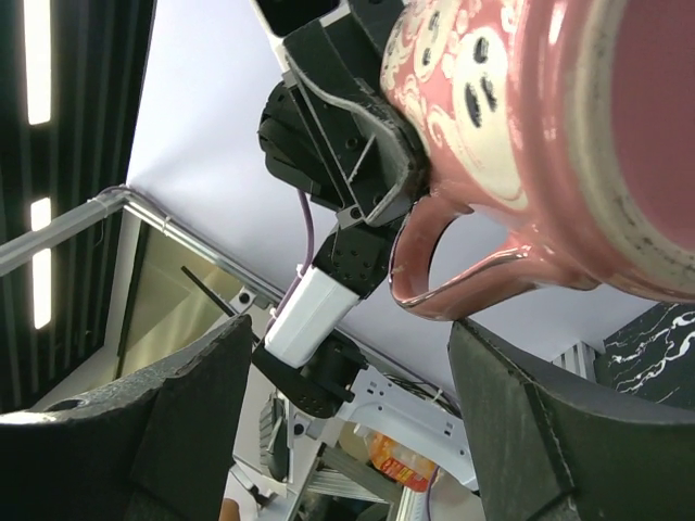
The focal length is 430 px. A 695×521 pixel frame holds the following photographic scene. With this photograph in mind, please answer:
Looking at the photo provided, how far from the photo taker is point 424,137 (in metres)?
0.119

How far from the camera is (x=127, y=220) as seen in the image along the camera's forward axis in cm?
316.8

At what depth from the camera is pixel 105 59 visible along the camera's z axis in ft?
7.026

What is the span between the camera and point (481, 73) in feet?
0.250

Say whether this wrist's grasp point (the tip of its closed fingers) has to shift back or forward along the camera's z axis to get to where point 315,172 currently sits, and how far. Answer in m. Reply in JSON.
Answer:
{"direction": "forward", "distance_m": 0.156}

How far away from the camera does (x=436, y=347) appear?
869 millimetres

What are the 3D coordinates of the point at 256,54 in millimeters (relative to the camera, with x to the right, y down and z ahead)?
(-145, -322, 647)

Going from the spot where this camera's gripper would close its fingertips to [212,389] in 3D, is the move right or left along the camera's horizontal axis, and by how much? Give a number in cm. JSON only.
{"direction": "left", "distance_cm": 3.3}

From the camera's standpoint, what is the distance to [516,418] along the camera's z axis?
0.085 m

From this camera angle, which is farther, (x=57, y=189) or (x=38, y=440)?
(x=57, y=189)

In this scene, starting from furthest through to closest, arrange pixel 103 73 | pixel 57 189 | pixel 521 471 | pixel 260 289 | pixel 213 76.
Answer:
1. pixel 57 189
2. pixel 103 73
3. pixel 260 289
4. pixel 213 76
5. pixel 521 471

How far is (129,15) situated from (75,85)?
0.442 m

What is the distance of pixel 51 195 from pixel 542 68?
2899 mm

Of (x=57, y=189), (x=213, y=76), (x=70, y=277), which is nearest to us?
(x=213, y=76)

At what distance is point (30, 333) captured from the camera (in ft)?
9.621

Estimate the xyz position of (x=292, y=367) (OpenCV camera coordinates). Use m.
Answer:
(-0.068, 0.118, 0.490)

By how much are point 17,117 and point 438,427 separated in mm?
2349

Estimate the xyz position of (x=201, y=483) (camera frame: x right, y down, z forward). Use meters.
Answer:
(-0.035, 0.051, 0.099)

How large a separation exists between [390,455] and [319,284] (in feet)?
2.184

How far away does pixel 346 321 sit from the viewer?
907 millimetres

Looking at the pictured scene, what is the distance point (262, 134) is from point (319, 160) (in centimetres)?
4.4

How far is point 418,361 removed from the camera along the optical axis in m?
0.906

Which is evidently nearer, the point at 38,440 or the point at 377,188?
the point at 38,440

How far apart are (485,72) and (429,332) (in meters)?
0.808

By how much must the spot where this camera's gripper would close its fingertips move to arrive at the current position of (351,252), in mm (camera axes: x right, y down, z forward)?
(1, -29, 179)

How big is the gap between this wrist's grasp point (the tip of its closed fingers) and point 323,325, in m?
0.282

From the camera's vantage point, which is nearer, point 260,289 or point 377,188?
point 377,188
